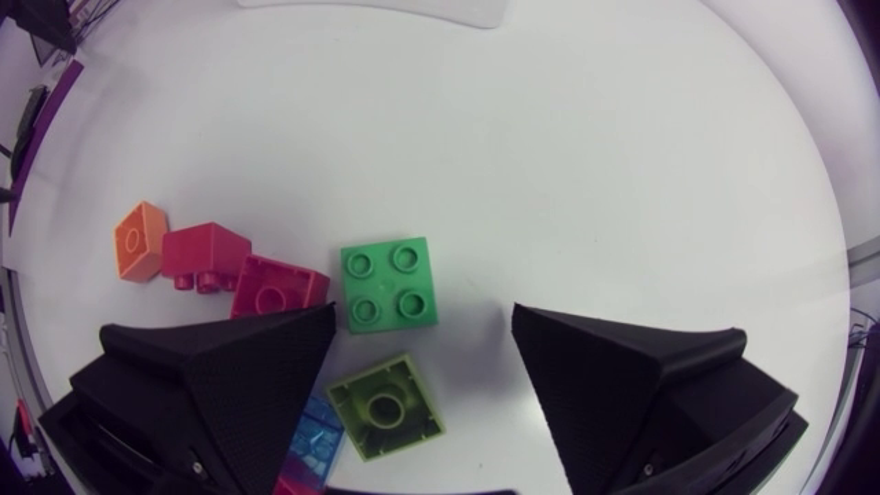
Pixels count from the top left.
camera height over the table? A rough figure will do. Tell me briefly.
The lens's height over the table is 5 inches.

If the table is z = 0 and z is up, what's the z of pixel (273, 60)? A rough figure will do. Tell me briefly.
Measured up from the table, pixel (273, 60) is at 0 inches.

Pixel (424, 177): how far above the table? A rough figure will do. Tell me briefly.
Measured up from the table, pixel (424, 177) is at 0 inches.

